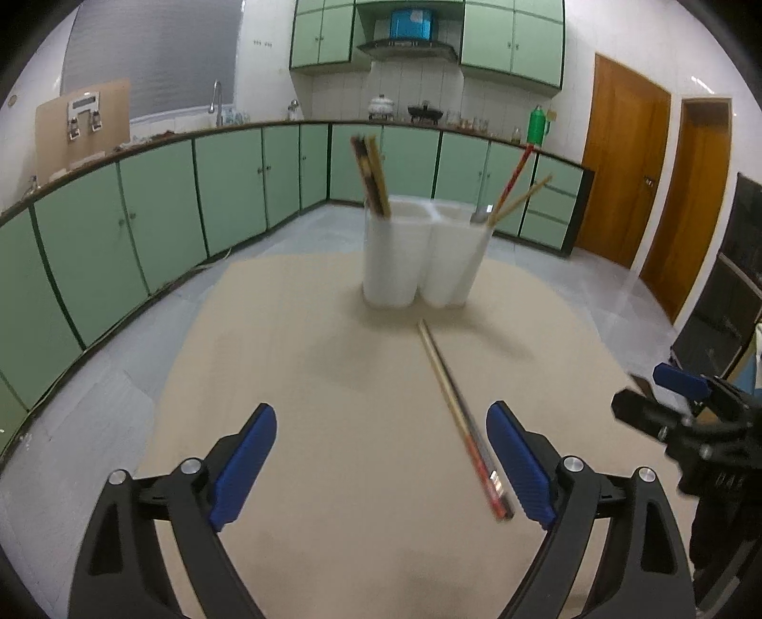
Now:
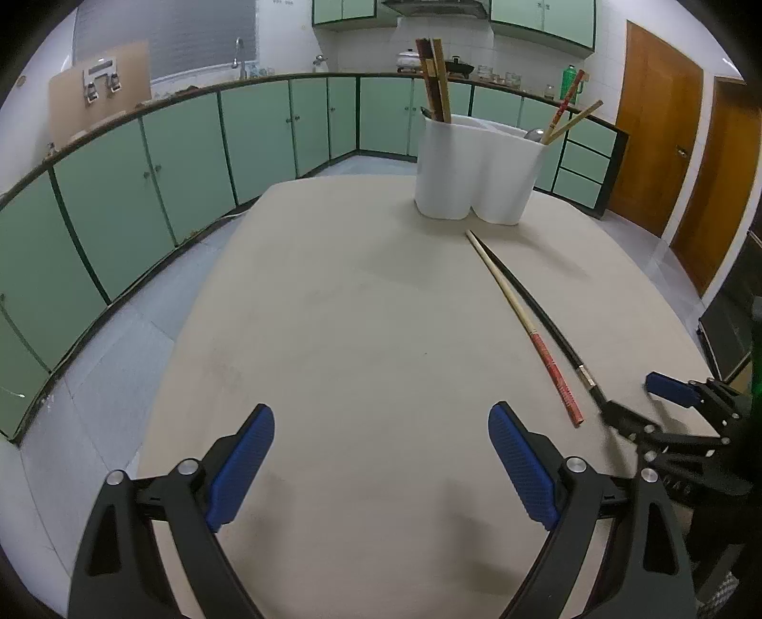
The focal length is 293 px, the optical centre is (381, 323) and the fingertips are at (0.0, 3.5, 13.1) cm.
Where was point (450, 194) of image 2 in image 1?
[394, 285]
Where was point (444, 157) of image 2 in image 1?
[386, 251]
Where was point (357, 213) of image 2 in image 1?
[306, 303]
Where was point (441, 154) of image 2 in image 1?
[383, 249]
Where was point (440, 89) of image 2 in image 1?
[378, 188]
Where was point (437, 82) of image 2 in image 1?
[374, 180]
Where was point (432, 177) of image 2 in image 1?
[375, 270]
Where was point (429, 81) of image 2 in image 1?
[366, 179]
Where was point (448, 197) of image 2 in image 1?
[392, 287]
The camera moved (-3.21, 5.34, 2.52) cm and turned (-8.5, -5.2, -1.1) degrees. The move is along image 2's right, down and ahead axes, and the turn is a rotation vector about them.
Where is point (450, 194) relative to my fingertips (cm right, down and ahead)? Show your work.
Same point in image 1: (394, 285)
Lens distortion: too large to triangulate
Depth ≈ 30.5 cm
Right of the camera ≈ 8.0 cm
Down from the camera ≈ -14.8 cm
From the fingertips = (right, down, depth) - fingertips = (8.0, -14.8, 30.5) - (0.0, 3.5, 13.1) = (8.0, -18.3, 17.4) cm
Between the fingers? no
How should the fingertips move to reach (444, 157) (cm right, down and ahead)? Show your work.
Same point in image 1: (386, 251)
Lens distortion: too large to triangulate
Depth ≈ 26.7 cm
Right of the camera ≈ 6.7 cm
Down from the camera ≈ -17.5 cm
From the fingertips = (right, down, depth) - fingertips = (6.7, -17.5, 26.7) - (0.0, 3.5, 13.1) = (6.7, -21.0, 13.6) cm
Between the fingers? no
